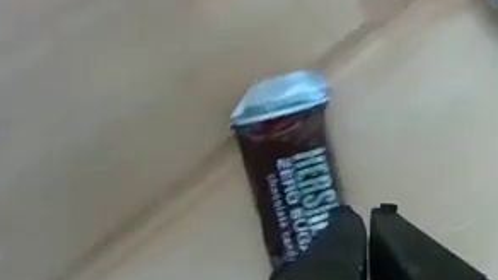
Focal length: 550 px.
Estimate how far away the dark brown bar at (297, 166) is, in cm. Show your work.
True size ≈ 2.5 cm
Opposite edges: (250, 180), (332, 157)
Size in pixels = sqrt((332 - 250)^2 + (180 - 157)^2) = 85 px
Depth = focal length * true size / size in pixels = 550 * 2.5 / 85 = 16.2 cm
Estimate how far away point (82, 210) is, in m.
0.158
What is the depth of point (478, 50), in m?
0.175
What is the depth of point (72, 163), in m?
0.157
